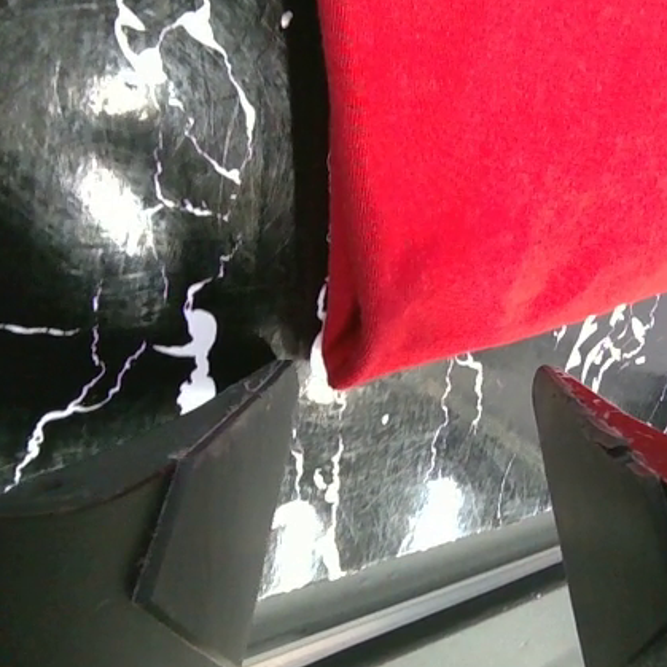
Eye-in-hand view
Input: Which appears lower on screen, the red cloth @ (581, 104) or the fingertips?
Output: The fingertips
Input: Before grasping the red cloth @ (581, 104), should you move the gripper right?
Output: Yes
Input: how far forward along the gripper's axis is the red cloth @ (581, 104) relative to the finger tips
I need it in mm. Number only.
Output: 63
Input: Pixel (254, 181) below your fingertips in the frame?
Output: No
